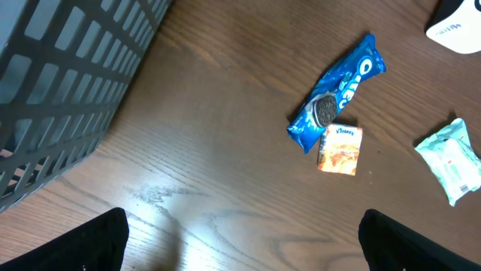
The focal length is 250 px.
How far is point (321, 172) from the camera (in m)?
0.391
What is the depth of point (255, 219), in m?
0.385
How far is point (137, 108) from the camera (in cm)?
34.8
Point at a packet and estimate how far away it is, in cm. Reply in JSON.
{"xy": [361, 65], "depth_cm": 33.8}
